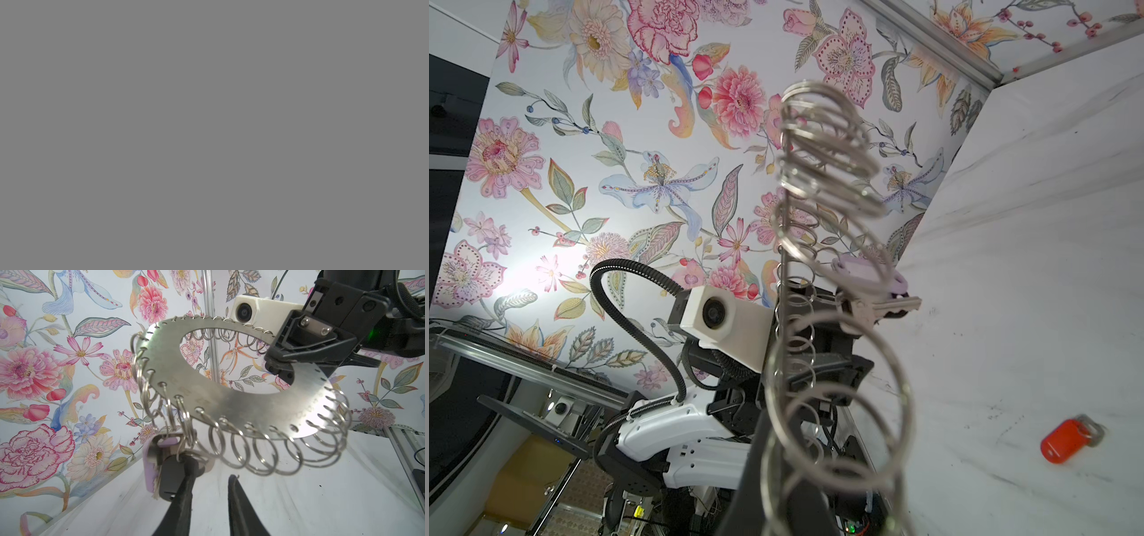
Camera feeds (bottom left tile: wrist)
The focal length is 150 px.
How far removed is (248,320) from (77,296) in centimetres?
47.7

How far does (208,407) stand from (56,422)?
0.525m

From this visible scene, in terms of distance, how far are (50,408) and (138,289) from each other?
0.437 meters

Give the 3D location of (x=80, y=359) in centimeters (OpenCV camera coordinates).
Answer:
(-36.6, -10.4, 42.2)

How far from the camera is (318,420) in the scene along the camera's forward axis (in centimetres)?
8.1

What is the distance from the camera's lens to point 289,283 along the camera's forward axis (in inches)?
22.54

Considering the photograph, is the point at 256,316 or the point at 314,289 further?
the point at 256,316

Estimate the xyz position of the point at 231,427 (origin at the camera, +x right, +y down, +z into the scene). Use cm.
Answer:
(1.0, 1.2, 6.7)

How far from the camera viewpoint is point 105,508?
396mm

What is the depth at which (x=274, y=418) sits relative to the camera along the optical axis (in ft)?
0.250

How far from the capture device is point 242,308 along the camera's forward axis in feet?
0.635

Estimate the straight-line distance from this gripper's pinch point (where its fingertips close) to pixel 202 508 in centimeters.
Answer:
33.9

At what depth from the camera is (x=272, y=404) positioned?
0.083m

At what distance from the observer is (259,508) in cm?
35.3

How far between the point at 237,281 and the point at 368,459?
30.70 inches

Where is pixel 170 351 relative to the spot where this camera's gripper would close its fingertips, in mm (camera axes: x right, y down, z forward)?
(-26, -81, 6)

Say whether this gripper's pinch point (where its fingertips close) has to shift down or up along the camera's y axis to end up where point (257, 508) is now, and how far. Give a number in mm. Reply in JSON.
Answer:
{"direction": "down", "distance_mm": 191}

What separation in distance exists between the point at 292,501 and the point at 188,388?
0.422 m

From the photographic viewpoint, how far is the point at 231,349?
81.1 centimetres

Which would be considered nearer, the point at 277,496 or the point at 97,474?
the point at 277,496

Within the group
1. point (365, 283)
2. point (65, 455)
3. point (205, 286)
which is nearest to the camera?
point (365, 283)

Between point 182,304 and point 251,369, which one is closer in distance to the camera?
point 182,304

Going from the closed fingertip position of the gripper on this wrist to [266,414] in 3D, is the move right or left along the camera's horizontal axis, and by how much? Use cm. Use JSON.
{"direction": "right", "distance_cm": 2.9}

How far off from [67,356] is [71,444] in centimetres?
23.3

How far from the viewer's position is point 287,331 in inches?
5.64

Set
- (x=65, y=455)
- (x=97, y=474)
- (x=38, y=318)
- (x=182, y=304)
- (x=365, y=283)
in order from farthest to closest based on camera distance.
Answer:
1. (x=182, y=304)
2. (x=97, y=474)
3. (x=65, y=455)
4. (x=38, y=318)
5. (x=365, y=283)

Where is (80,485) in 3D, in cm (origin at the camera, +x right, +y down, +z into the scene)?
(-39.3, 24.5, 45.4)
